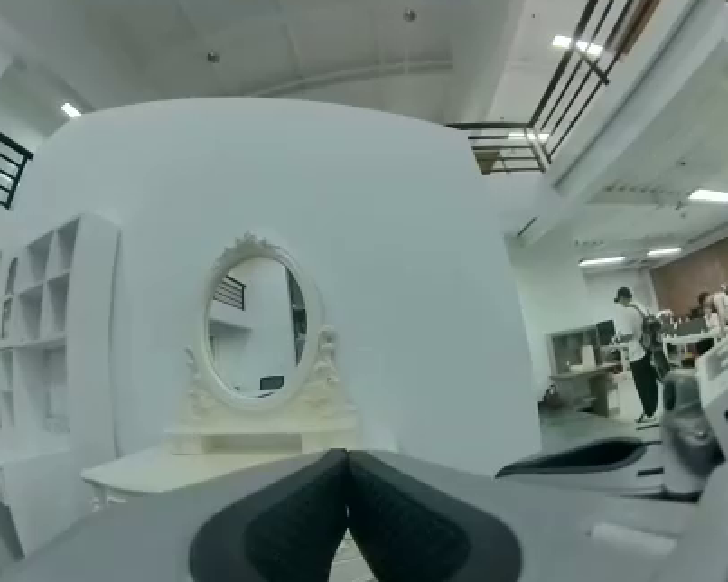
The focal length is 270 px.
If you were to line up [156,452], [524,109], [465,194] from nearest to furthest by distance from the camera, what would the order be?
[156,452] < [465,194] < [524,109]

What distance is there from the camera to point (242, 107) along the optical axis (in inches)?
55.24

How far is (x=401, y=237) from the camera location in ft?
3.61

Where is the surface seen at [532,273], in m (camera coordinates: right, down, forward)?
(2.708, -0.319, 4.080)

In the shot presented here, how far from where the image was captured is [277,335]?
1022 millimetres

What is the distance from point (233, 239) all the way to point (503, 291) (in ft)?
3.67

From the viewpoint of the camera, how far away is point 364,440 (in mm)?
891

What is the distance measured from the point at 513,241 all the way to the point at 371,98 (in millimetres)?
3671

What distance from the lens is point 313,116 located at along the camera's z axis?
132.7cm

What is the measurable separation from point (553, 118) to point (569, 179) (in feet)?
3.21

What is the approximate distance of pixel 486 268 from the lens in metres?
1.05

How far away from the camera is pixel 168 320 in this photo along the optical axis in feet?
3.49

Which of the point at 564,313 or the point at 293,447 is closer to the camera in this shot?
the point at 293,447

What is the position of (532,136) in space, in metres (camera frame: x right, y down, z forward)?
(2.313, -2.167, 3.264)

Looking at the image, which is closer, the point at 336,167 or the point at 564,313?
the point at 336,167

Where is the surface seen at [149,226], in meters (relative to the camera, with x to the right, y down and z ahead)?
(-1.140, -0.372, 1.215)

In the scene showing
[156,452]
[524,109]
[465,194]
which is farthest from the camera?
[524,109]

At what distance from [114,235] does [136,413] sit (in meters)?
0.97

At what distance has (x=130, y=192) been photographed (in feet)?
4.27

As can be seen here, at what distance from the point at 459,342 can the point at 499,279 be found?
1.010 ft

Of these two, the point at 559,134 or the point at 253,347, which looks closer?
the point at 253,347

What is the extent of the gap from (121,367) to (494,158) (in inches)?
171.16

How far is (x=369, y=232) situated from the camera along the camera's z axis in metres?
1.11
